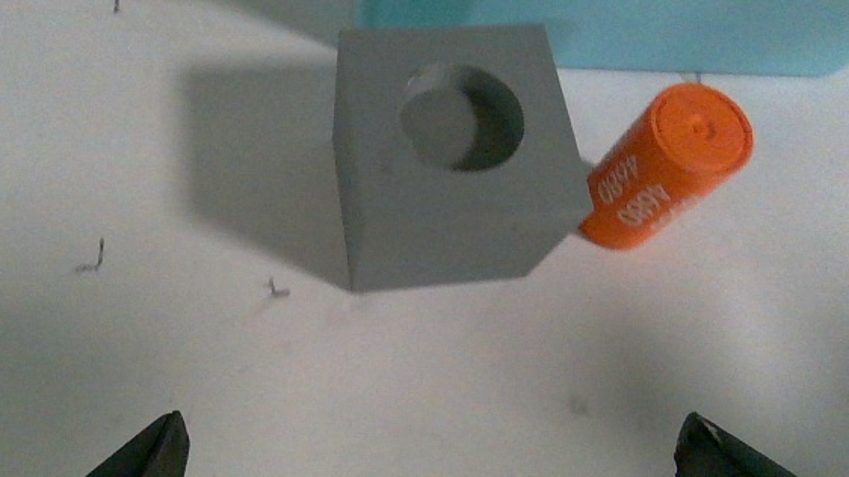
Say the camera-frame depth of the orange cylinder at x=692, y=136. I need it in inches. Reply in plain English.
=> The orange cylinder at x=692, y=136 sits 9.6 inches from the camera.
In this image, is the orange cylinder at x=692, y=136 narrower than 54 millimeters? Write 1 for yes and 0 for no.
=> 1
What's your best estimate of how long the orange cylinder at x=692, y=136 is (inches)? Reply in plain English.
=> At its longest, the orange cylinder at x=692, y=136 measures roughly 3.4 inches.
